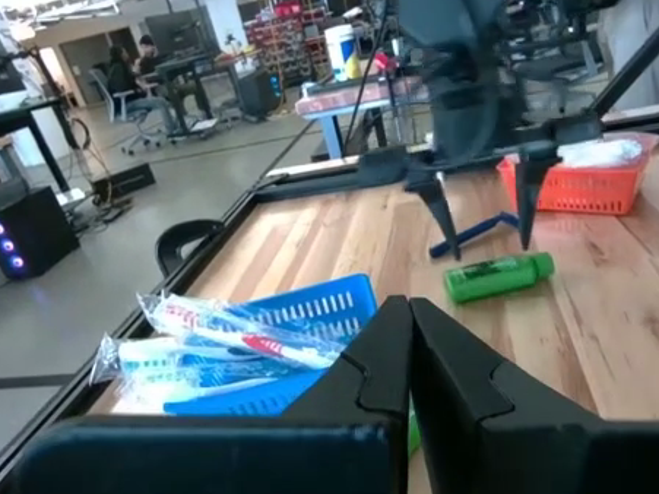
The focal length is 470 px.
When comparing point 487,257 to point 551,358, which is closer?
point 551,358

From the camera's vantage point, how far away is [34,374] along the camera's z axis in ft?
7.139

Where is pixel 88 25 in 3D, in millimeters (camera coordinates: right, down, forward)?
(-2171, -2003, 4422)

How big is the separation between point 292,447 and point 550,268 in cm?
44.7

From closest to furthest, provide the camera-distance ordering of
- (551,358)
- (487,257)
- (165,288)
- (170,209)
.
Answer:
(551,358) → (487,257) → (165,288) → (170,209)

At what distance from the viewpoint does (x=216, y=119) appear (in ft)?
16.401

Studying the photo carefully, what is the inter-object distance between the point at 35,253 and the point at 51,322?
87.3cm

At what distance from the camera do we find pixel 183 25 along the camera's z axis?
15.071 ft

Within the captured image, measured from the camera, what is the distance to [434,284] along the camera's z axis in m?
0.478

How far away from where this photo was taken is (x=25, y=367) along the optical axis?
7.432ft

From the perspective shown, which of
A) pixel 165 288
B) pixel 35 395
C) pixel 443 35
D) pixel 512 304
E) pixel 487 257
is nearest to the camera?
pixel 443 35

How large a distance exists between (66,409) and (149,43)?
4.855 meters

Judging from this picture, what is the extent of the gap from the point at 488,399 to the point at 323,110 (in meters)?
1.799

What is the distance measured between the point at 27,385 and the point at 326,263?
6.904 ft

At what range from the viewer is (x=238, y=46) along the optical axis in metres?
4.706

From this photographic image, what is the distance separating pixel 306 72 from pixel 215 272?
446.1 cm

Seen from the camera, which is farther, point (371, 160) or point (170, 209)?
point (170, 209)

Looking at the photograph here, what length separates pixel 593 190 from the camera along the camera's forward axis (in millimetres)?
497

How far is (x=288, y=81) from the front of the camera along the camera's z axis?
188.79 inches

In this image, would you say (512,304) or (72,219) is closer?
(512,304)

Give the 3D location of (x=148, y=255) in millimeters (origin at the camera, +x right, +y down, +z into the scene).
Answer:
(-1161, 52, 3148)

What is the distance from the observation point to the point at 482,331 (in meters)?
0.394

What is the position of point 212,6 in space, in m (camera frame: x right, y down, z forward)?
(-1.108, -2.295, 4.586)
